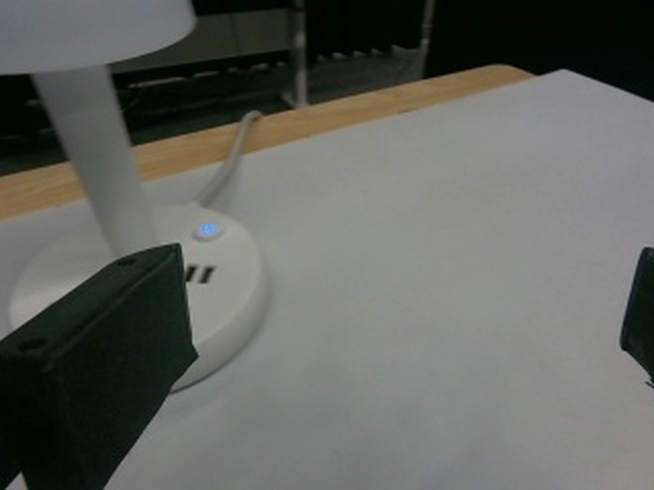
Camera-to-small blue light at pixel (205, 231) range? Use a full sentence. The camera is 25.0 cm from the small blue light at pixel (205, 231).
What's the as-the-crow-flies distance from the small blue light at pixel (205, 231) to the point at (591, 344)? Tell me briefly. About 22.1 cm, straight-line.
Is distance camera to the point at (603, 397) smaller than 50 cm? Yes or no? Yes.
